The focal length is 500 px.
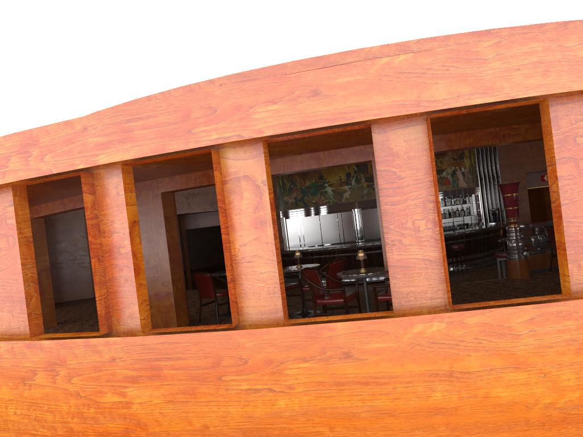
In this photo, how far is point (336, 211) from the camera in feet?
52.5

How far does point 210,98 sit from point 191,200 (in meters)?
11.2

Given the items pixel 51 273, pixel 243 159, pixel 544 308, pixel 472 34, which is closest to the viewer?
pixel 544 308

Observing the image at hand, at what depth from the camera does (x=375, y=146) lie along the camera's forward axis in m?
3.91

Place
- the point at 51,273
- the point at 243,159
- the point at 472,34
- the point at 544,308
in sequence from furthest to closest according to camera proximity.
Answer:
the point at 51,273
the point at 472,34
the point at 243,159
the point at 544,308

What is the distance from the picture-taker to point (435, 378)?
367 centimetres

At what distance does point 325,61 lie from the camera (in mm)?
6510

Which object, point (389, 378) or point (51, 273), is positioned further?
point (51, 273)

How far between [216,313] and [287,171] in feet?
8.57

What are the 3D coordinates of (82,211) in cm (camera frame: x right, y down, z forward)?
(-585, -39, 1411)

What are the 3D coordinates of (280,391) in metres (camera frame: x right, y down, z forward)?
(-0.09, 1.28, 3.88)

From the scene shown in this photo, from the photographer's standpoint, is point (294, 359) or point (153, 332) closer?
point (294, 359)

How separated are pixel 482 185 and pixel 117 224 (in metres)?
13.5

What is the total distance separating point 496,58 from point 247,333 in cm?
273

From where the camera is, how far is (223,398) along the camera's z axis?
401 cm

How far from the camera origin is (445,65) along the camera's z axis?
143 inches

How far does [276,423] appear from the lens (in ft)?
12.8

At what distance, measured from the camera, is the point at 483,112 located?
16.6 ft

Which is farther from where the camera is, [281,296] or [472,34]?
[472,34]

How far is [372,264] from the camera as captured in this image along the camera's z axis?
13.0m

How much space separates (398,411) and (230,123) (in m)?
2.51

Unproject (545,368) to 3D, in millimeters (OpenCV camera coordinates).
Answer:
(1799, 1014, 3580)

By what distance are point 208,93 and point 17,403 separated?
342 centimetres
